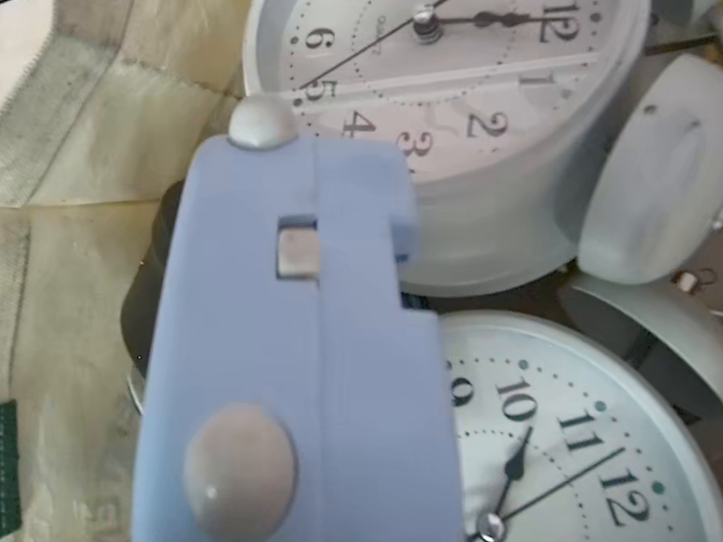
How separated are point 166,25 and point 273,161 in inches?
4.33

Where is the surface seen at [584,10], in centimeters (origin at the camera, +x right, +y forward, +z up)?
(5.0, 14.0, 5.6)

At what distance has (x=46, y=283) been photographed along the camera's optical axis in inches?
7.66

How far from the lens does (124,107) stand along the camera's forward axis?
0.190 metres

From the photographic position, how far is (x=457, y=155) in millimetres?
146

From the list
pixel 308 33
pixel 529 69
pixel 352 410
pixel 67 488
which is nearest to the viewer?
pixel 352 410

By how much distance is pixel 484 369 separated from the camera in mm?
159

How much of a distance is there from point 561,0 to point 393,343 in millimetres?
98

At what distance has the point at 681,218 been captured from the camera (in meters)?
0.140

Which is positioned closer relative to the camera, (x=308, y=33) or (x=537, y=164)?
(x=537, y=164)

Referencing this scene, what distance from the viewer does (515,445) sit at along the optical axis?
158 millimetres

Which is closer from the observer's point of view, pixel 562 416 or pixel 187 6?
pixel 562 416

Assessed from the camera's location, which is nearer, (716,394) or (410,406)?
(410,406)

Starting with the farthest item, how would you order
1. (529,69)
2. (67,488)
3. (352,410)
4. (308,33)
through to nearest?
(67,488)
(308,33)
(529,69)
(352,410)

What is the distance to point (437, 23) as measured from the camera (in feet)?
0.500

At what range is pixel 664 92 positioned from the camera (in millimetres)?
135

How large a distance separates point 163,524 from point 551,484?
0.110 m

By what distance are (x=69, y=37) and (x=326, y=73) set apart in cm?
7.4

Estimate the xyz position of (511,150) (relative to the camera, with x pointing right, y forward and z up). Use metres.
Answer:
(0.034, 0.144, 0.027)

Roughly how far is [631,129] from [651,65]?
0.052ft

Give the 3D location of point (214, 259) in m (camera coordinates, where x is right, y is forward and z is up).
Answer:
(-0.023, 0.090, 0.002)

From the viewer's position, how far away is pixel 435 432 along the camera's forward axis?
8.2cm

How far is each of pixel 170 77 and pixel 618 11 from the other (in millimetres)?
136
